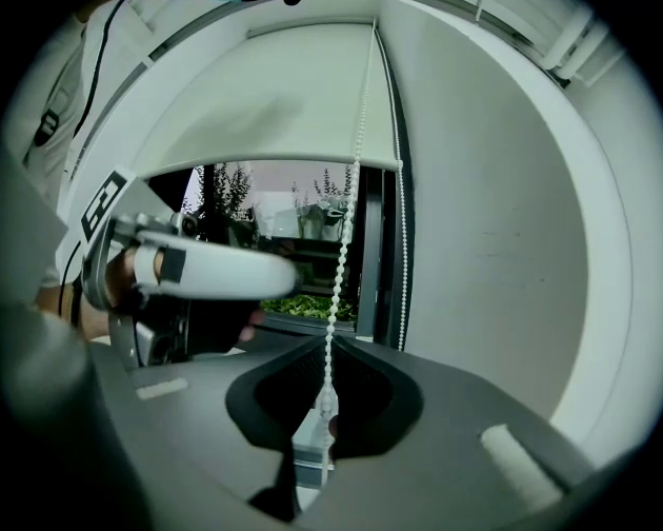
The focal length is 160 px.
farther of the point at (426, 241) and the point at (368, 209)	The point at (368, 209).
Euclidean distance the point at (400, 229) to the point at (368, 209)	8 cm.
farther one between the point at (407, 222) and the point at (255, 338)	The point at (255, 338).
